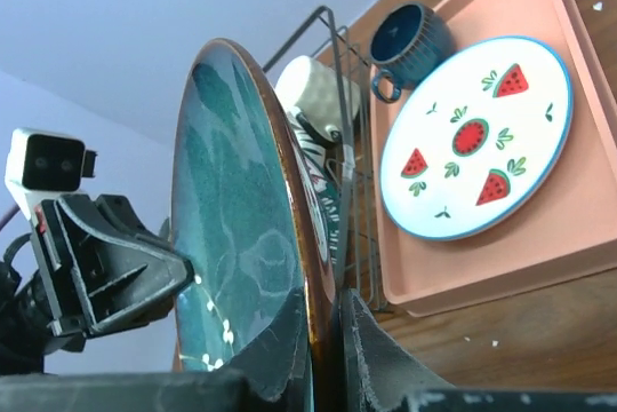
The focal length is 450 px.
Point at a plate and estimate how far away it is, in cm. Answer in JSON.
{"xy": [477, 139], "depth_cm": 42.2}
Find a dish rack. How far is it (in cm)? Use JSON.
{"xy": [350, 168], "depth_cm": 44.5}
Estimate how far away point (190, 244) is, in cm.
27.0
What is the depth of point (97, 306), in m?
0.29
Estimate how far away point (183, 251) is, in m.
0.28
